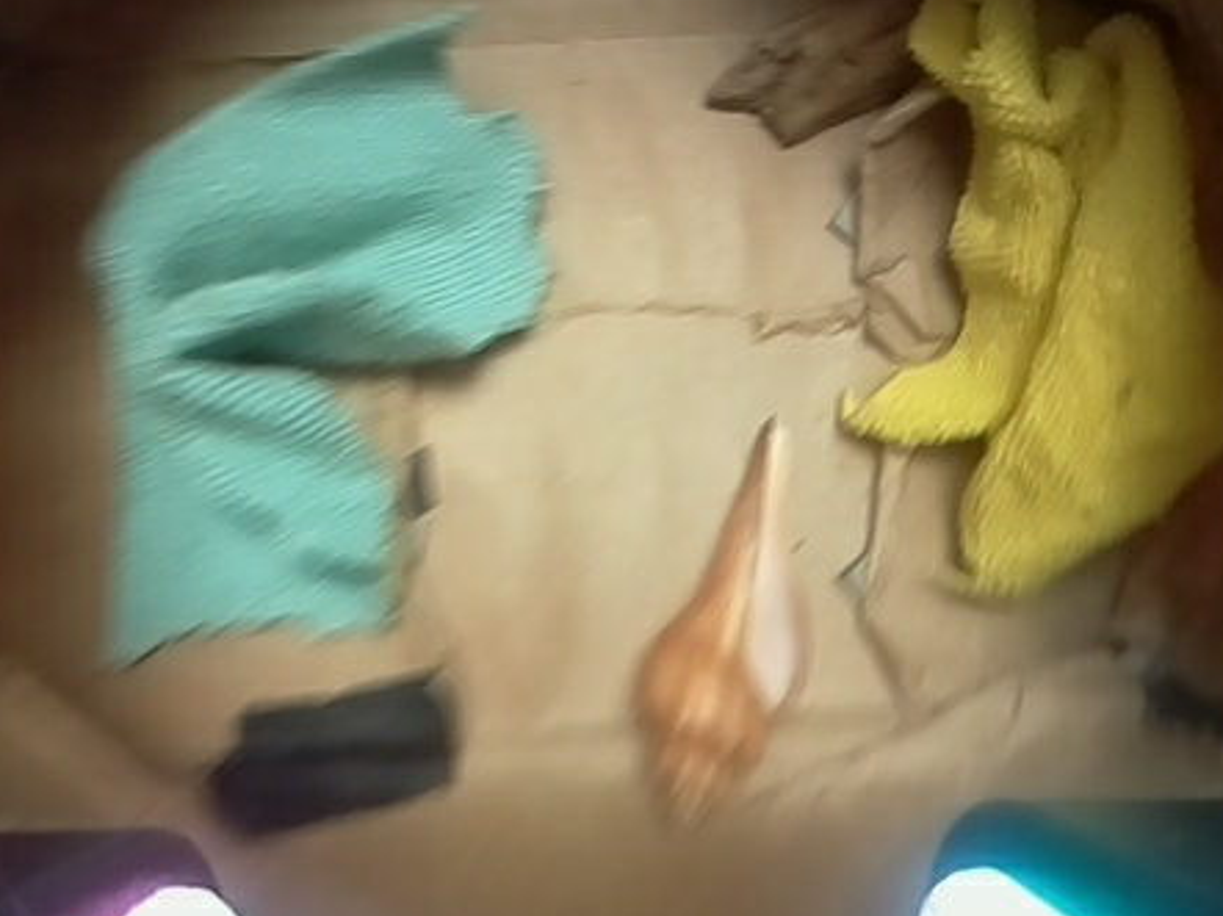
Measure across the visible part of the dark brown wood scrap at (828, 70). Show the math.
Physical size ≈ 2.3 cm
Opposite edges: (806, 18), (849, 117)
Size in the image = √((849 − 806)² + (117 − 18)²) = 108 px
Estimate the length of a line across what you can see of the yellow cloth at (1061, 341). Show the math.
Physical size ≈ 11.3 cm
Opposite edges: (1013, 597), (1124, 12)
Size in the image = √((1124 − 1013)² + (597 − 12)²) = 595 px
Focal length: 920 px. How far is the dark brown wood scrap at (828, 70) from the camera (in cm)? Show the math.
Distance = focal length × physical size / size in the image = 920 × 2.3 / 108 = 19.6 cm
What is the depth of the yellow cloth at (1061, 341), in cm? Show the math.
Distance = focal length × physical size / size in the image = 920 × 11.3 / 595 = 17.5 cm
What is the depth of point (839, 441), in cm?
20.1
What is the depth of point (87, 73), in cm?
19.0
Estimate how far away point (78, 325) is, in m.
0.187
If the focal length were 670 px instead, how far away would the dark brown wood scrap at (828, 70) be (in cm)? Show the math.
Distance = focal length × physical size / size in the image = 670 × 2.3 / 108 = 14.3 cm
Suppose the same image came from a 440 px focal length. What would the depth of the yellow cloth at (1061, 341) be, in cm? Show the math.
Distance = focal length × physical size / size in the image = 440 × 11.3 / 595 = 8.4 cm
